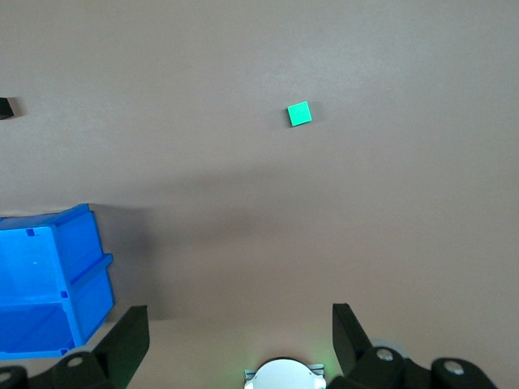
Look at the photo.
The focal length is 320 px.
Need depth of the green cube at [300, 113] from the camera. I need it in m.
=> Close to 0.557m.
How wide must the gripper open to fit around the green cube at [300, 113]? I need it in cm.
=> Around 3.7cm across.
